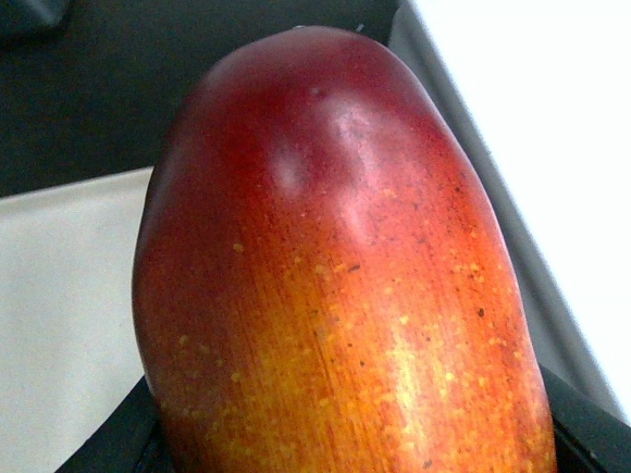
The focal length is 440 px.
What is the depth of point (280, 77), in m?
0.070
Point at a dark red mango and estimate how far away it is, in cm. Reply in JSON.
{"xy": [337, 278], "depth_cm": 5.9}
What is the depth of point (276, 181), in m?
0.063
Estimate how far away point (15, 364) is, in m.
0.232
